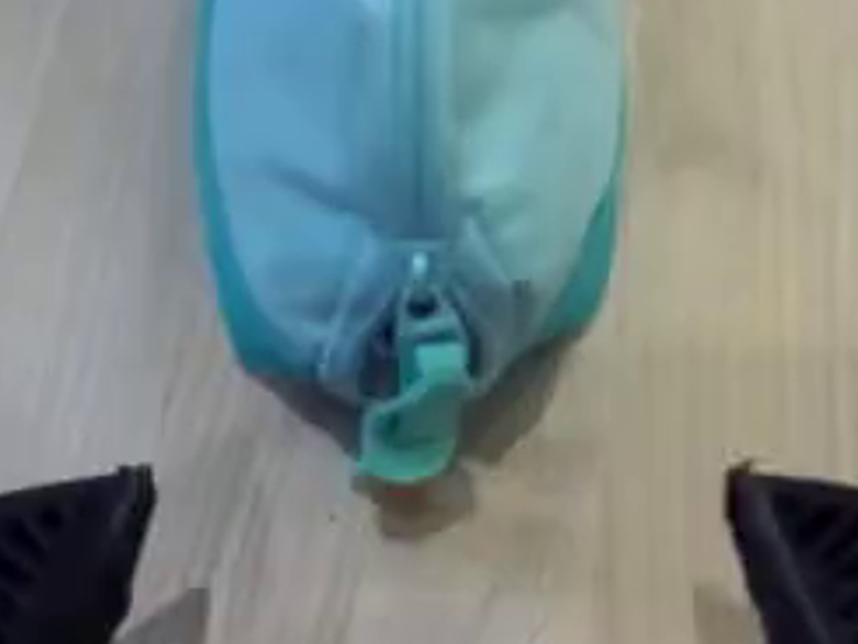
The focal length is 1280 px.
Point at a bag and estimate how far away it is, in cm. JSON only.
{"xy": [407, 78], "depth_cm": 20.4}
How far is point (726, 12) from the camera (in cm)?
30.8
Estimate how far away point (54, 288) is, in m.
0.278
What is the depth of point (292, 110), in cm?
22.3
